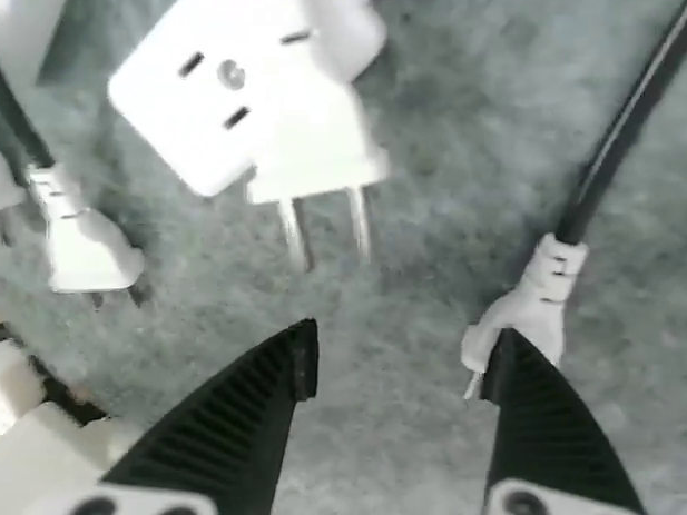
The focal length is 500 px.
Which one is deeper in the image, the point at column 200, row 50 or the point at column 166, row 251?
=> the point at column 166, row 251
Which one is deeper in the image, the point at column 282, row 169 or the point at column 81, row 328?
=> the point at column 81, row 328
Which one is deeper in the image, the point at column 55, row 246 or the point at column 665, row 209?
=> the point at column 55, row 246
